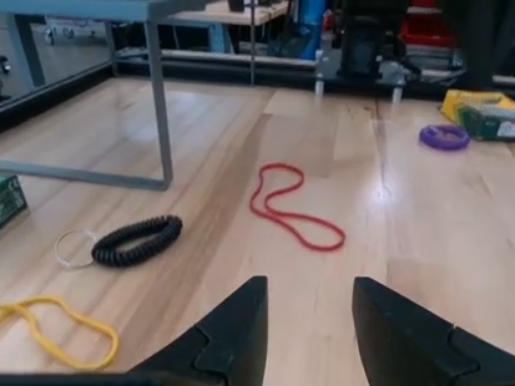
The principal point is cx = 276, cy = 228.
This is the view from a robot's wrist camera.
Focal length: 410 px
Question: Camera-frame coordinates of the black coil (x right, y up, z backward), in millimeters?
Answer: [-79, 0, -276]

